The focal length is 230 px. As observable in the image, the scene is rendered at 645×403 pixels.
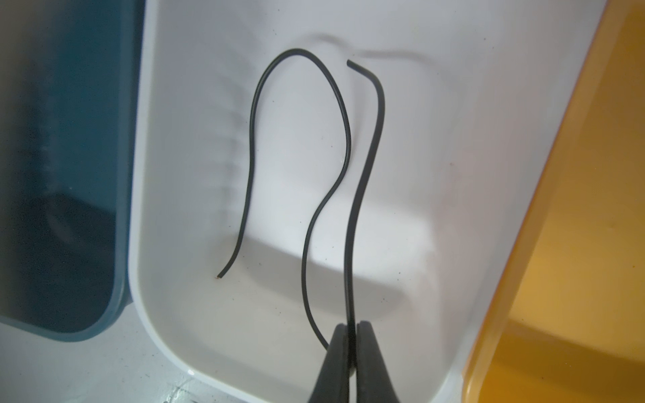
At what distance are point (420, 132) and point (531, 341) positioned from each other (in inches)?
5.60

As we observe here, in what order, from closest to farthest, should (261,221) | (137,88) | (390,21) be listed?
1. (137,88)
2. (390,21)
3. (261,221)

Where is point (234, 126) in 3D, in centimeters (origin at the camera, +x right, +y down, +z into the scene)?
(-6.8, -4.9, 14.3)

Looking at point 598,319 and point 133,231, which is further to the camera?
point 598,319

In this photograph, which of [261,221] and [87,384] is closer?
[261,221]

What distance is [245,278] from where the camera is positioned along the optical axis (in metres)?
0.160

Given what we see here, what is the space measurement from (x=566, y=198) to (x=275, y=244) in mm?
180

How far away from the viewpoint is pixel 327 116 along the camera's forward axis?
0.145 meters

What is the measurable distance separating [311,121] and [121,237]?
0.117 metres

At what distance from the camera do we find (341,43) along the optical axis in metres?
0.136

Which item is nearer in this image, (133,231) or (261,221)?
(133,231)

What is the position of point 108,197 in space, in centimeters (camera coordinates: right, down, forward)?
(-20.1, -1.0, 19.3)

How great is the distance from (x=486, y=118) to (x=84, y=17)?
0.278 meters

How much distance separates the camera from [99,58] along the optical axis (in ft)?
0.570

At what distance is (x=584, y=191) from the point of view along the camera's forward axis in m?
0.126

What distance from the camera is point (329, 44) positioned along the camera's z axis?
13.6cm

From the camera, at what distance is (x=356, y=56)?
5.39 inches

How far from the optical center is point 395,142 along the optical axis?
0.461 ft

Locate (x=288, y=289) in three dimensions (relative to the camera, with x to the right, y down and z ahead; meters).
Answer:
(-0.039, 0.054, 0.161)

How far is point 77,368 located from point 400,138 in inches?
13.93

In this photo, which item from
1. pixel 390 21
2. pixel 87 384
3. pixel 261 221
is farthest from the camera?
pixel 87 384

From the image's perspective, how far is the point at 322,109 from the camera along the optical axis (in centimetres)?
14.5
